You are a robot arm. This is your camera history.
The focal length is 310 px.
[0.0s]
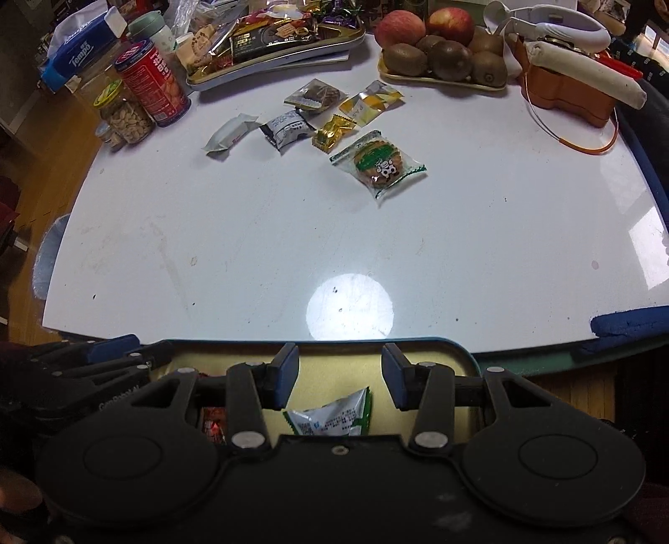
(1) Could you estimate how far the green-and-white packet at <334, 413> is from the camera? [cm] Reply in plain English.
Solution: The green-and-white packet at <334, 413> is at a depth of 21.7 centimetres.
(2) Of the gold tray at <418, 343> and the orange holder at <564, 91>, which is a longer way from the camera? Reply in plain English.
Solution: Depth comparison of the gold tray at <418, 343> and the orange holder at <564, 91>: the farther is the orange holder.
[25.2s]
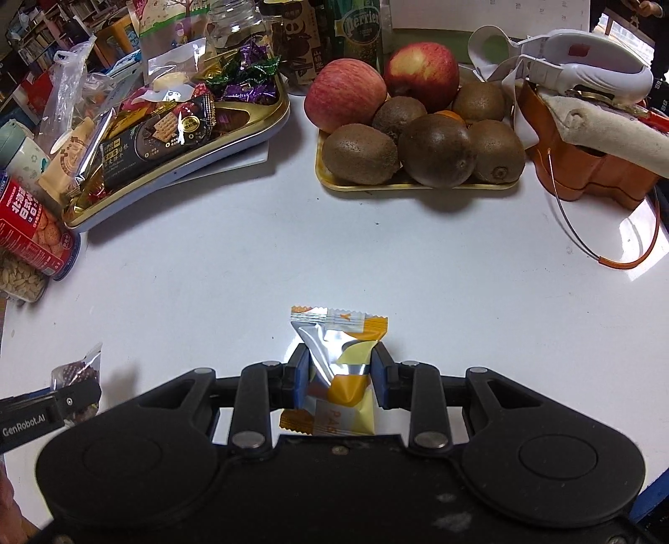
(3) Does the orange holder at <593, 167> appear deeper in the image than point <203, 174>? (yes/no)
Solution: No.
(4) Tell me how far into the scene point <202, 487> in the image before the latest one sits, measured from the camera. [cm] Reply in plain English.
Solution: Measured from the camera, point <202, 487> in the image before the latest one is 4.0 centimetres away.
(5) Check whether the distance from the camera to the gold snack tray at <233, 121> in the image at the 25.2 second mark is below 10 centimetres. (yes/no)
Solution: No.
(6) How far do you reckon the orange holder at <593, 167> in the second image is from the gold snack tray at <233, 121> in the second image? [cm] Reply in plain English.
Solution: A straight line from the orange holder at <593, 167> in the second image to the gold snack tray at <233, 121> in the second image would be 33.7 centimetres long.
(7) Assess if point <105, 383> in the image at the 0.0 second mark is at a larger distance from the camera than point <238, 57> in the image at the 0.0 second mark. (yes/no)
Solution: No.
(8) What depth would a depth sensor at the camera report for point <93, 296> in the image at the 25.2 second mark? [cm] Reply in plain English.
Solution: From the lens, point <93, 296> in the image at the 25.2 second mark is about 26.7 centimetres away.
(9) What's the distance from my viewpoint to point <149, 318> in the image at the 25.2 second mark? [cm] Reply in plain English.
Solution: In camera coordinates, point <149, 318> in the image at the 25.2 second mark has a depth of 24.7 centimetres.
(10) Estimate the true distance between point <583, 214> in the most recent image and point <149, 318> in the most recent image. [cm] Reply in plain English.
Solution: Point <583, 214> in the most recent image and point <149, 318> in the most recent image are 42.7 centimetres apart.
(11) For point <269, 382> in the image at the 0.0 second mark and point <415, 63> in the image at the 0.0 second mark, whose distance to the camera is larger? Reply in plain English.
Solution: Between point <415, 63> in the image at the 0.0 second mark and point <269, 382> in the image at the 0.0 second mark, the one that lies farther from the camera is point <415, 63> in the image at the 0.0 second mark.
